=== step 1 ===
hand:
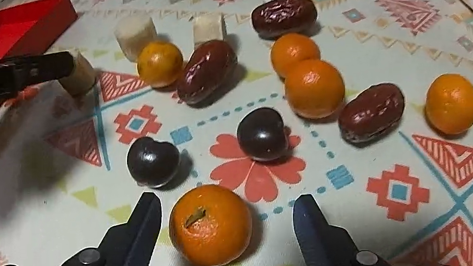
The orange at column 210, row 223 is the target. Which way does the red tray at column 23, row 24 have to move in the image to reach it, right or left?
right

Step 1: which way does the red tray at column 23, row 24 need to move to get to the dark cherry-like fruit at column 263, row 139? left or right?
right

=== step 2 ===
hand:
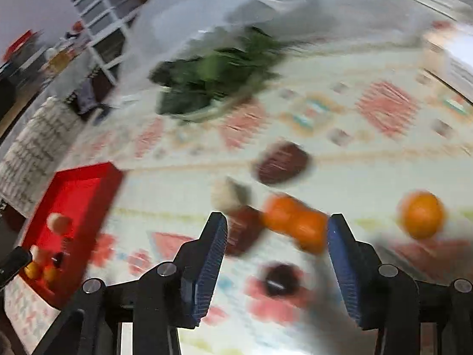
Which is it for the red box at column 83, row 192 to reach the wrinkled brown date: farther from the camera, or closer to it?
closer

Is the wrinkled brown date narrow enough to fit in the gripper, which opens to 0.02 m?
No.

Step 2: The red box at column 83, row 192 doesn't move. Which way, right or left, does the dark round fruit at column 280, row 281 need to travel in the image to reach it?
left

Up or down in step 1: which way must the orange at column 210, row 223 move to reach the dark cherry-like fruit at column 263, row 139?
up

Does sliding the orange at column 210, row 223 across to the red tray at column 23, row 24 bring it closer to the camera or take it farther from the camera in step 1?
farther

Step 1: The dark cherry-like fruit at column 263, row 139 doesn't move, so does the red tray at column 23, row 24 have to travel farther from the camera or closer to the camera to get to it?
closer

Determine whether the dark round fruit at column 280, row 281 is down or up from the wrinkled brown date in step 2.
down

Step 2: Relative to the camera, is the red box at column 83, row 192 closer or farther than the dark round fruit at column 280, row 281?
farther

